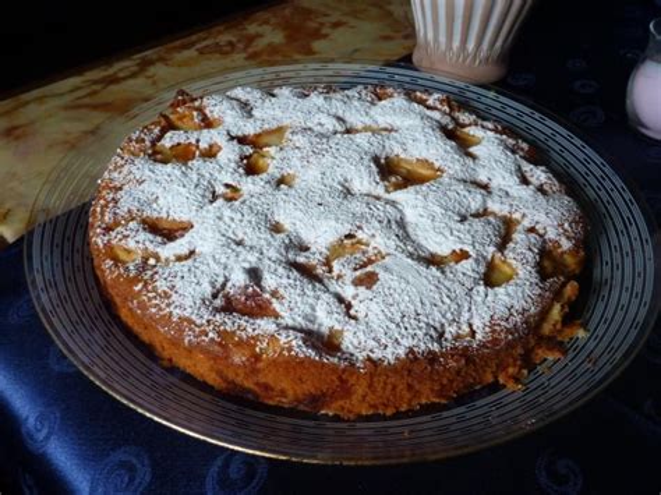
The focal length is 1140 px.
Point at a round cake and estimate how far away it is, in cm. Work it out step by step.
Pixel: (336, 246)
Endpoints: (89, 221), (579, 271)
Size in the image = sqrt((579 - 89)**2 + (271 - 221)**2) = 493 px
Actual size ~ 25.5 cm
Distance from the camera = focal length * actual size / size in the image = 1140 * 25.5 / 493 = 59.0 cm
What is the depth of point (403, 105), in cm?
69.0
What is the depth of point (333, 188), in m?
0.624
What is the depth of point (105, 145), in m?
0.668
